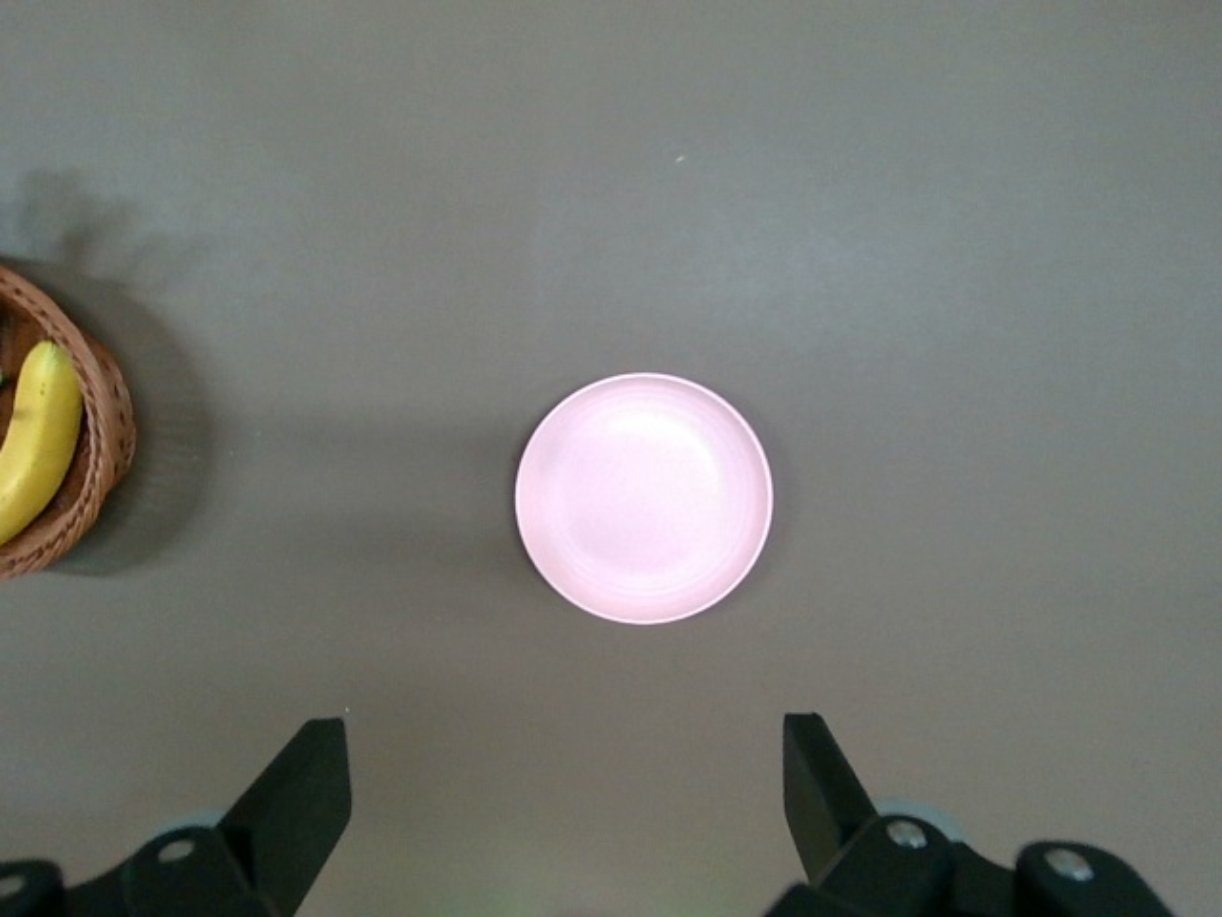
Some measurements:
> Suppose the planner flips the frame vertically. Which side, left or right, holds the banana?
left
> Is the right half of the image free of the banana?
yes
